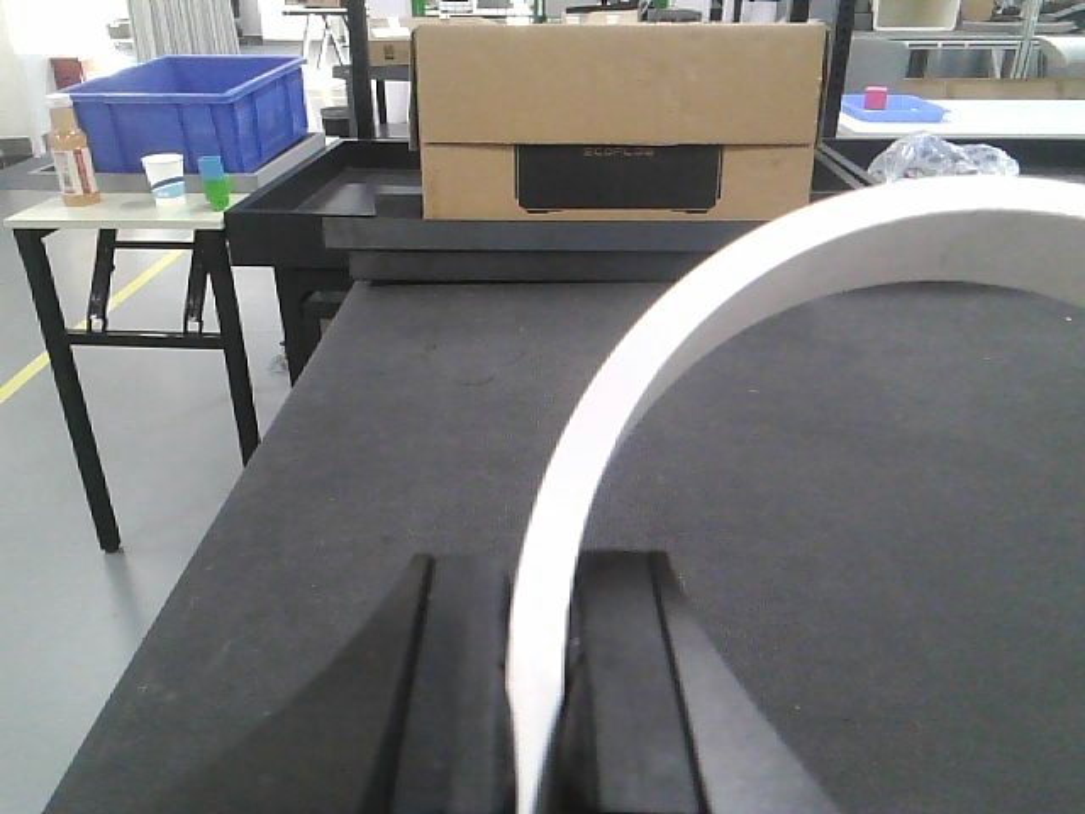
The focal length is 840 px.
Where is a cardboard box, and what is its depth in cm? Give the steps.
Position in the image: (551, 122)
Endpoints: (417, 125), (815, 120)
Span in pixels = √((815 − 417)² + (125 − 120)²) = 398 px
Physical span ≈ 45.4 cm
Distance = focal length × physical span ÷ span in pixels = 840 × 45.4 ÷ 398 = 95.8 cm
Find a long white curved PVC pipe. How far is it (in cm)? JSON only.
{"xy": [1011, 233], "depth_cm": 11.9}
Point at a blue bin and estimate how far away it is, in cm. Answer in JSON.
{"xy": [234, 109], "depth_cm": 154.4}
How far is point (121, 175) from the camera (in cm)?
157.4
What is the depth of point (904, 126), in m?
2.166
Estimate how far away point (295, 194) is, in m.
1.667
